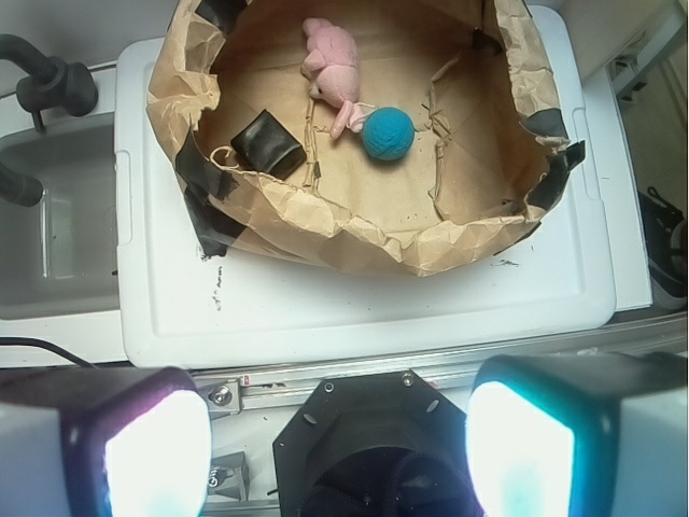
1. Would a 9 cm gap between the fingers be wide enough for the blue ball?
Yes.
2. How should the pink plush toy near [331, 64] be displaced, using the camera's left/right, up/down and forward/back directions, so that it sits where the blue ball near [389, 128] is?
Right 4.5 cm; down 5.3 cm; back 0.2 cm.
